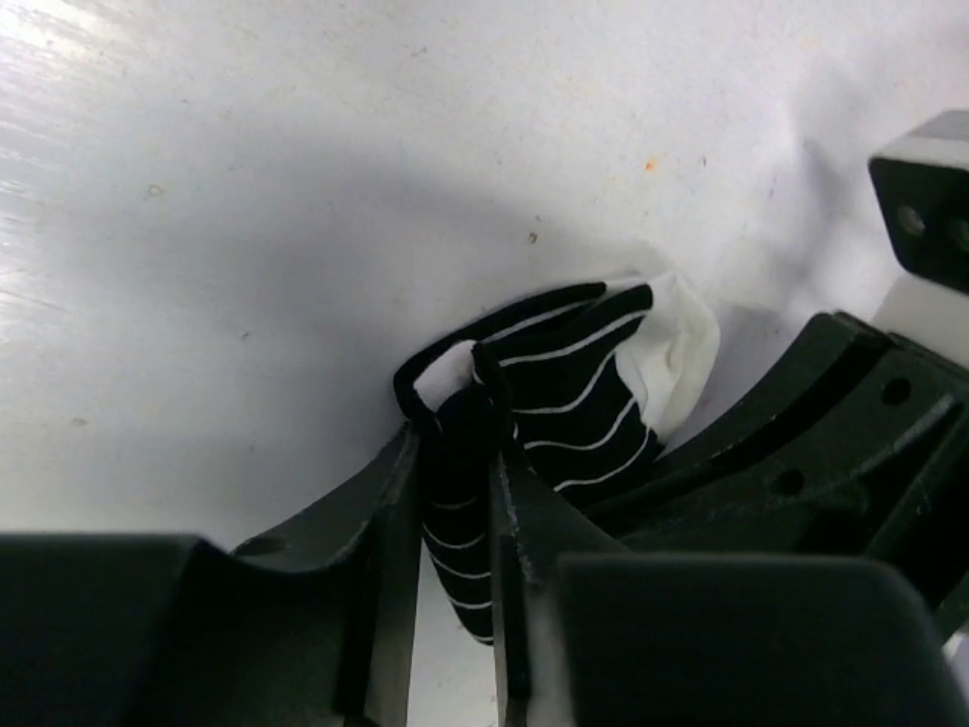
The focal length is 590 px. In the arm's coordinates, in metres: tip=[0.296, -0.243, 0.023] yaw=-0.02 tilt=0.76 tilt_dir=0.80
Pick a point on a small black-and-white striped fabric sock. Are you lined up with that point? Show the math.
Small black-and-white striped fabric sock: at (580, 374)
Going straight down, the gripper lands at: (458, 437)
Offset right in the image ≈ 0.036 m
Offset up in the image ≈ 0.011 m
Image right, in the arm's axes = (cos(yaw), sin(yaw)) = (cos(-0.02), sin(-0.02)) = (1.000, -0.020)
Image up, in the arm's axes = (-sin(yaw), cos(yaw)) = (0.020, 1.000)
Move = offset right × image right + offset up × image up = 0.036 × (1.000, -0.020) + 0.011 × (0.020, 1.000) = (0.036, 0.010) m
New position = tip + move = (0.296, -0.243) + (0.036, 0.010) = (0.332, -0.233) m
Distance to move = √(0.036² + 0.010²) = 0.037 m
Lined up (within 0.02 m)? 0.037 ≥ 0.02, so no
